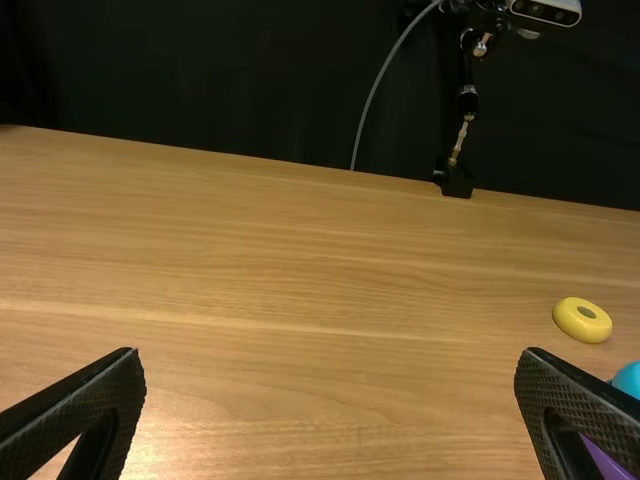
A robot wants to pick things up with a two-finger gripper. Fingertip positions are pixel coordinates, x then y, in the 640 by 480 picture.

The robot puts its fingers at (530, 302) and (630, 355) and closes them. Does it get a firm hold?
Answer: Yes

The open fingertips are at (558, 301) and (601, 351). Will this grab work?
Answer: Yes

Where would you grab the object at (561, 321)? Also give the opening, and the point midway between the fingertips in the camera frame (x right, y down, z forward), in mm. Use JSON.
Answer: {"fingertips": [[542, 304], [617, 347]], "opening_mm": 69, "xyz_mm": [245, 83, 373]}

